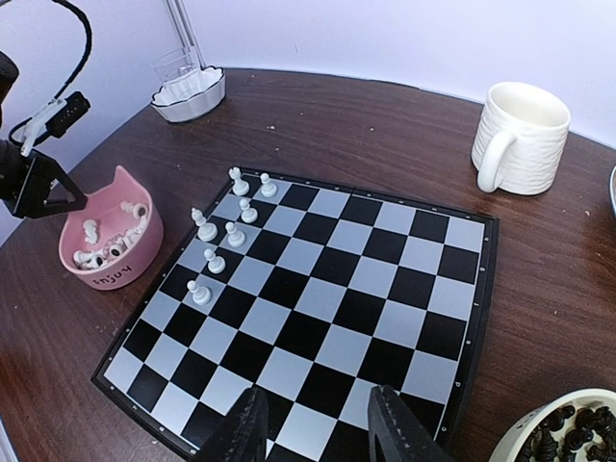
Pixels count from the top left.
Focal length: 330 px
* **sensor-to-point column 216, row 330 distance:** 9.5 in
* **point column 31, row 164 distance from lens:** 8.8 in
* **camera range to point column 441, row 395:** 7.3 in
